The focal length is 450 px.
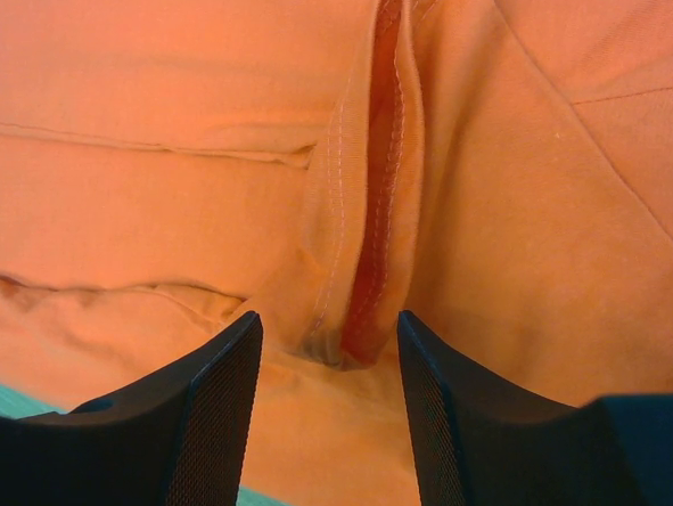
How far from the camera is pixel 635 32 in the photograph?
0.448 ft

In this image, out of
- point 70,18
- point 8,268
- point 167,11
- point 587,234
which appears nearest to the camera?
point 587,234

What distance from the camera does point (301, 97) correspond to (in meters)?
0.177

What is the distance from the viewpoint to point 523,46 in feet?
0.487

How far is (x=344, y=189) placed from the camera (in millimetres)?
154

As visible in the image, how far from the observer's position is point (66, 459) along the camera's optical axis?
0.160 feet

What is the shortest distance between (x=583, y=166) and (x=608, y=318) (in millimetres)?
52

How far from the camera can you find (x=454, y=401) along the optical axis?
0.075 meters

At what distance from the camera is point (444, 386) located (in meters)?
0.084

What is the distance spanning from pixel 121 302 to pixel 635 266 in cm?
23.1

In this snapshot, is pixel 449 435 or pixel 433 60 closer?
pixel 449 435

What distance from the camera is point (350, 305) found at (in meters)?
0.160

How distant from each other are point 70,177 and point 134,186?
0.152 feet

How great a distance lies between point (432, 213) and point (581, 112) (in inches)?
2.25

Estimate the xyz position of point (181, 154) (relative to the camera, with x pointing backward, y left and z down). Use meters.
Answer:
(-0.213, 0.073, -0.046)

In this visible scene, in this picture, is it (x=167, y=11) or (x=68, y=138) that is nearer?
(x=167, y=11)

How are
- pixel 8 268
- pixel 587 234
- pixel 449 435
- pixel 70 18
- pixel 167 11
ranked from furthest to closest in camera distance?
pixel 8 268 → pixel 70 18 → pixel 167 11 → pixel 587 234 → pixel 449 435

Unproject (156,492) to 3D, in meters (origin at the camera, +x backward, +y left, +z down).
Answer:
(-0.066, 0.027, 0.036)

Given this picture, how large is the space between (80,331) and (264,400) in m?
0.116

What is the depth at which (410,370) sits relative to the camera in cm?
11.7

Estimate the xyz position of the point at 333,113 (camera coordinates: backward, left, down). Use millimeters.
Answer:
(-160, 1, -49)

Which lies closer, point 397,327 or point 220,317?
point 397,327

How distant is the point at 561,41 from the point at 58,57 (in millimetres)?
230
